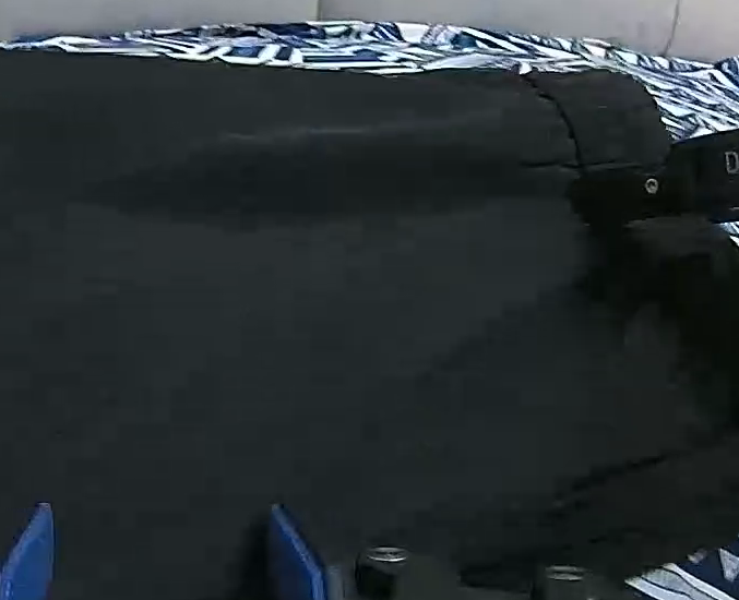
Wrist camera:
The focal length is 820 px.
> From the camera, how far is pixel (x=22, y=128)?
Close to 24.9 centimeters.
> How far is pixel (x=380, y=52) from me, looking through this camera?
Close to 50.9 centimeters.
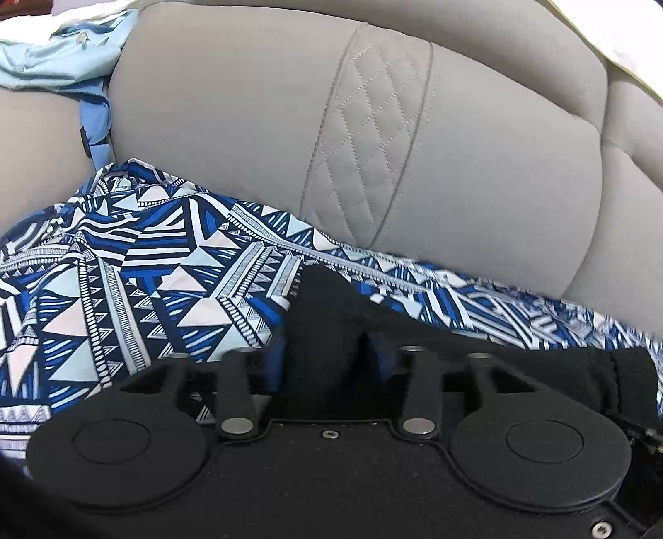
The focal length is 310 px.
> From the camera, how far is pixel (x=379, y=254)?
Close to 31.9 centimeters.
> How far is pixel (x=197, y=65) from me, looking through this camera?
Close to 26.8 centimeters.
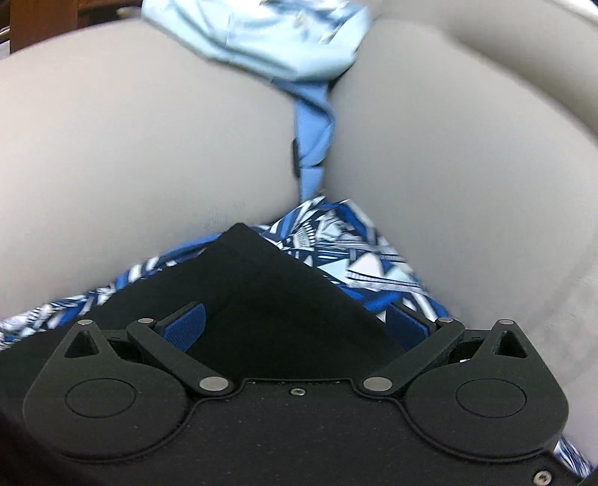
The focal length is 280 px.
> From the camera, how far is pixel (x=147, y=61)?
Close to 19.3 centimeters.
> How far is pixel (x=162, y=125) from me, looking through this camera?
Close to 19.3 centimeters.
